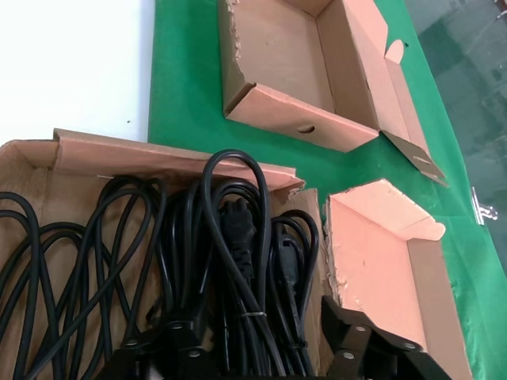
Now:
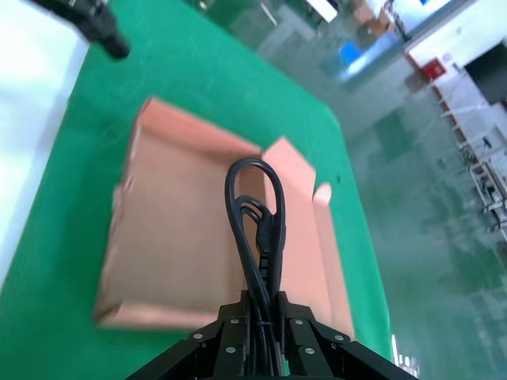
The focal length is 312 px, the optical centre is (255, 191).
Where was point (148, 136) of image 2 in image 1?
out of view
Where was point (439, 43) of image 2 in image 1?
out of view
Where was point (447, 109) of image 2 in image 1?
[505, 9]
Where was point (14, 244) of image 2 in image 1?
[149, 47]
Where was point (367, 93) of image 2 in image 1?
out of view
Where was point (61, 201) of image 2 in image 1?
[176, 18]
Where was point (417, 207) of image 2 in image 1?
[467, 120]
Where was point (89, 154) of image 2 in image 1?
out of view
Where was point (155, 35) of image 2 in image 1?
out of view
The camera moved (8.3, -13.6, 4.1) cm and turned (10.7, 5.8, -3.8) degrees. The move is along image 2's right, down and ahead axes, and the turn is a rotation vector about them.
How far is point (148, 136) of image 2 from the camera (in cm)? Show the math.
Match in image 1: out of view, so can't triangulate
Estimated depth ≈ 39.7 cm
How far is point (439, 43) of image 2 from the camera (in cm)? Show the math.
Match in image 1: out of view, so can't triangulate
Estimated depth ≈ 537.4 cm
